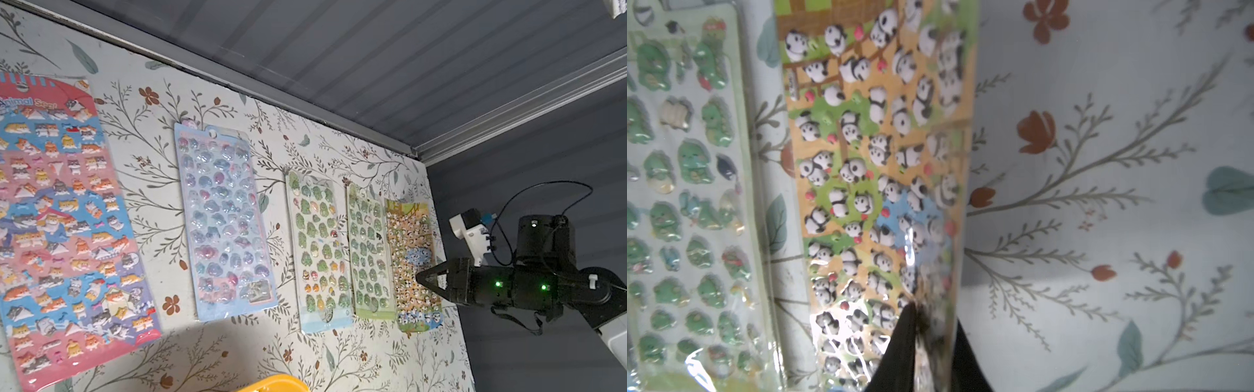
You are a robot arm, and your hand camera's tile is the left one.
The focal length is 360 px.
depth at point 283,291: 41.1 cm
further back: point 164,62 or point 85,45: point 164,62
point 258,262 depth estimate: 39.3 cm
